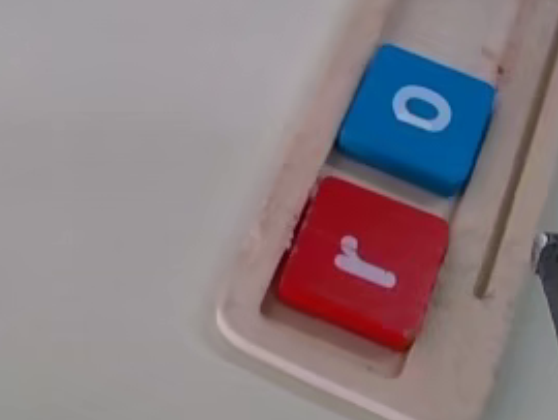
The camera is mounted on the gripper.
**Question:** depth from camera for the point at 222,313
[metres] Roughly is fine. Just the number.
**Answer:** 0.17

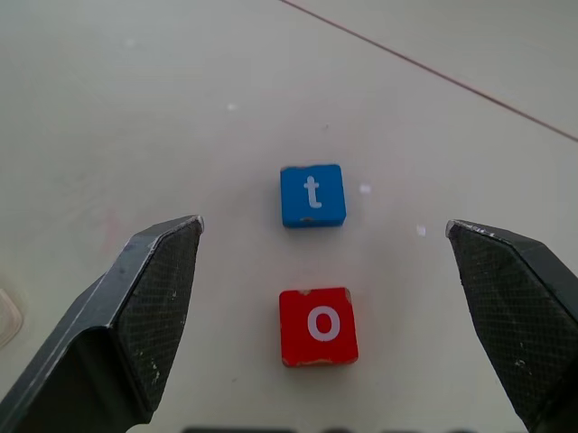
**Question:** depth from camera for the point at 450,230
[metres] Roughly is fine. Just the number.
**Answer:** 0.10

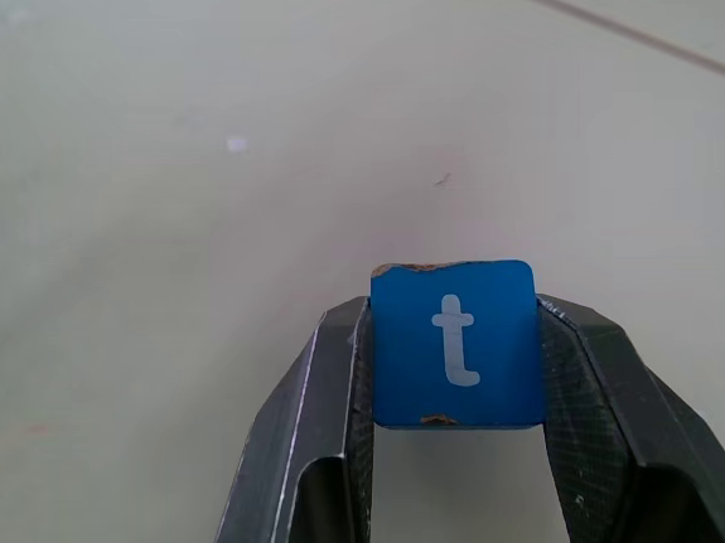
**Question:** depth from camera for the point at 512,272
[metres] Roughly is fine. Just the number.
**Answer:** 0.10

